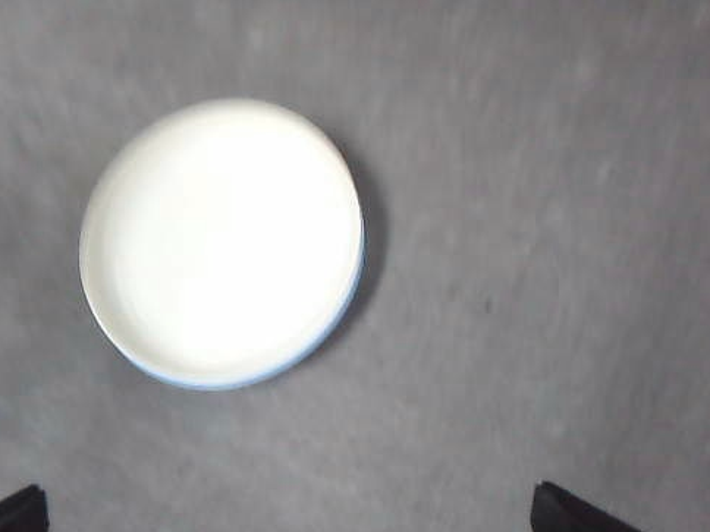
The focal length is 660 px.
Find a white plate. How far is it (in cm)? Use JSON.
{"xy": [222, 239], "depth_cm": 48.1}
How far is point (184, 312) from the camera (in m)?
0.467
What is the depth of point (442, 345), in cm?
42.3
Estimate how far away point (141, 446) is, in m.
0.453
